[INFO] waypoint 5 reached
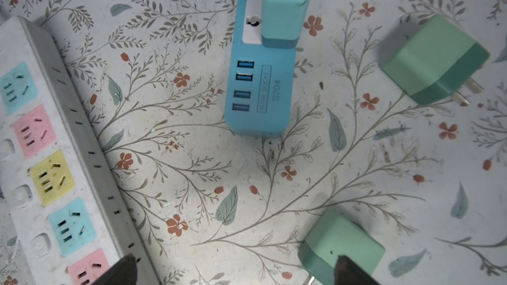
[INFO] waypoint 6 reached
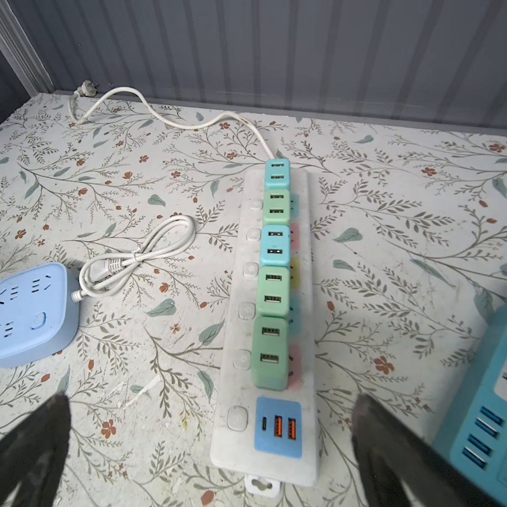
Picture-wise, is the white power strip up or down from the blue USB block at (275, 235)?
down

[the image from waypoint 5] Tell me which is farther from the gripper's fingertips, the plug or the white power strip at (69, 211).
white power strip

